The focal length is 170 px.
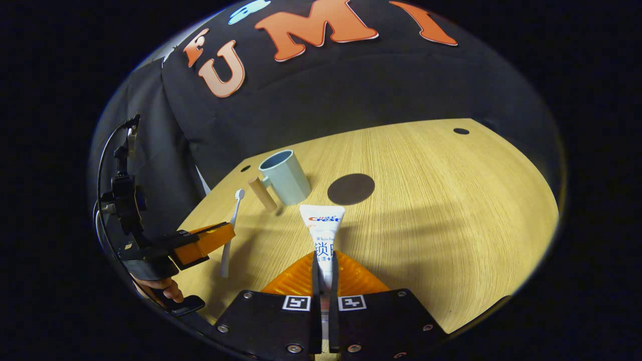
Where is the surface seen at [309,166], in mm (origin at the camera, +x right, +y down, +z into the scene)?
(-36, -59, 444)

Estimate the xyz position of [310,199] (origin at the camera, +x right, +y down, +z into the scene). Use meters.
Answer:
(-0.024, 0.033, 0.323)

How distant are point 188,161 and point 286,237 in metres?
0.875

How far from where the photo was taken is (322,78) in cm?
40.9

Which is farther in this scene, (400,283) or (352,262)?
(400,283)

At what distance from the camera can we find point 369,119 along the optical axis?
1.642ft

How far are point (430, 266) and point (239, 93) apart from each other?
806 mm

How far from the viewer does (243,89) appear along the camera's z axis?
1.569ft

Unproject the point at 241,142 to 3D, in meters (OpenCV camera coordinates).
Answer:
(-0.414, -0.246, 0.711)

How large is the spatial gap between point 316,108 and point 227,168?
2.288ft

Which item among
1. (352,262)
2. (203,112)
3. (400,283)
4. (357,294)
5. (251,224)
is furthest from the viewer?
(203,112)

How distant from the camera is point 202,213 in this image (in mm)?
467

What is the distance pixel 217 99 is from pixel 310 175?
0.638 metres

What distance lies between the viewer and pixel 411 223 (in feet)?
0.645

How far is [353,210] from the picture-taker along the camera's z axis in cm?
26.1

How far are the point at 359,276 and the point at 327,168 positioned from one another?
1.093ft

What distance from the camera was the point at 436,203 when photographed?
20.3 centimetres

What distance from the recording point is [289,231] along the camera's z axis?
269mm

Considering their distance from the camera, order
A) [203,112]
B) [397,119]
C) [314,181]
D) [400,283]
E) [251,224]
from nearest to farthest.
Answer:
[400,283] → [251,224] → [314,181] → [397,119] → [203,112]

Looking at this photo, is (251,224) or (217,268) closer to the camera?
(217,268)

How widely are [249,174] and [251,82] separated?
424 mm

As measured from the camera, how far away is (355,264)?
0.110 m

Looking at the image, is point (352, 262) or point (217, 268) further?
point (217, 268)
